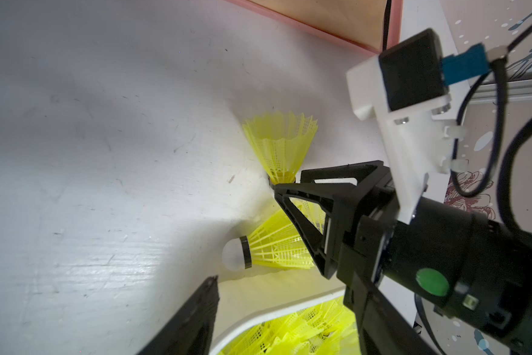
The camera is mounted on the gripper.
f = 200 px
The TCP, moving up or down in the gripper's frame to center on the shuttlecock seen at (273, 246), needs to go 2.0 inches down.
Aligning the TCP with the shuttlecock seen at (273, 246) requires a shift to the left.
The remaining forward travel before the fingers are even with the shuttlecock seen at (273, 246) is 2.7 inches.
